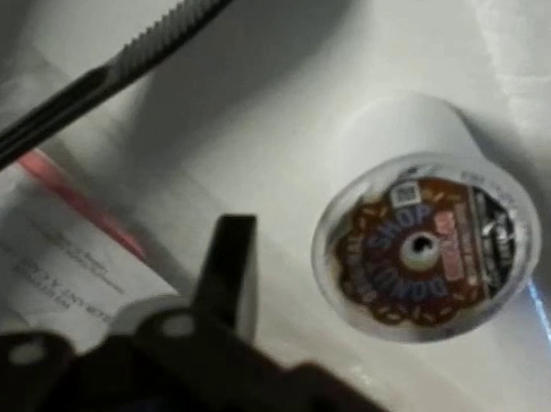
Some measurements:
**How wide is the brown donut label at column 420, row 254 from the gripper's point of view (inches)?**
Maybe 1.6in.

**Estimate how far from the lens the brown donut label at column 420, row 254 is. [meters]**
It's about 0.185m away.

